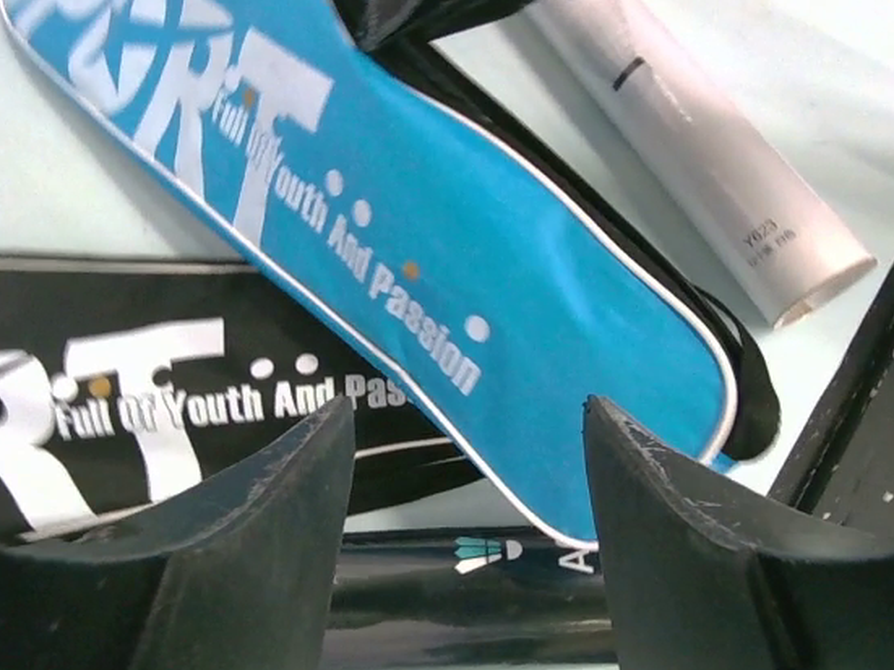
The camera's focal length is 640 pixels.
- For the slowest grab of the white tube located at (781, 240), should the gripper parked at the right or left edge of the picture be used?
= left
- To centre the black cover located at (138, 330) in the next shot, should the wrist yaw left or right?
= left
